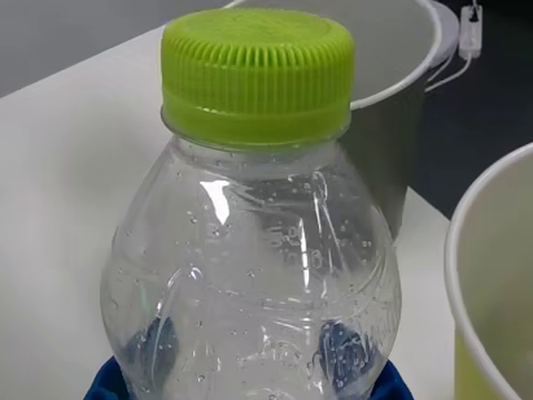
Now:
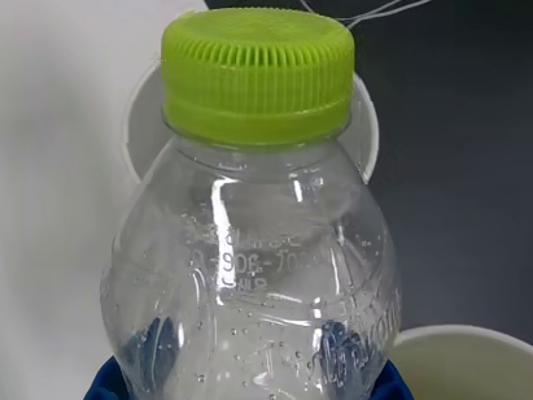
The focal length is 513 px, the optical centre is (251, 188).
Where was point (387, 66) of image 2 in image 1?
[433, 136]
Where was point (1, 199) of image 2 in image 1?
[71, 229]
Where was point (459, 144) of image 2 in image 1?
hidden
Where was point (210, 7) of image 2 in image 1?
hidden
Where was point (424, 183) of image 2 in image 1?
hidden
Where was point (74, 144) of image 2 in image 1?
[138, 173]
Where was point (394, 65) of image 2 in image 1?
[441, 133]
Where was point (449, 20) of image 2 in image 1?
[484, 85]
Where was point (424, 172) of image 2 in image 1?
hidden
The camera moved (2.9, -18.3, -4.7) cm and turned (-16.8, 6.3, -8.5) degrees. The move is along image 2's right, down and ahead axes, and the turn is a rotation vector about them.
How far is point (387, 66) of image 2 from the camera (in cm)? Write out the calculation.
Same point in image 1: (433, 136)
Lens distortion: small
Corrected for the turn = (433, 136) rotated by (16.8, -6.3, 8.5) degrees = (399, 5)
Disparity in y = 5 - 66 = -61 px
Pixels from centre = 5 - 188 = -183 px
Depth = (focal length · move down - pixels from centre · move ahead) / disparity = (513 · (-18.3) - (-183) · (-4.7)) / (-61) = (-9387.9 - 860.1) / (-61) = -10248 / (-61) = 168.0 cm
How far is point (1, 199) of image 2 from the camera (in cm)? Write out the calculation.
Same point in image 1: (71, 229)
Lens distortion: small
Corrected for the turn = (71, 229) rotated by (16.8, -6.3, 8.5) degrees = (6, 41)
Disparity in y = 41 - 199 = -158 px
Pixels from centre = 41 - 188 = -147 px
Depth = (focal length · move down - pixels from centre · move ahead) / disparity = (513 · (-18.3) - (-147) · (-4.7)) / (-158) = (-9387.9 - 690.9) / (-158) = -10078.8 / (-158) = 63.8 cm
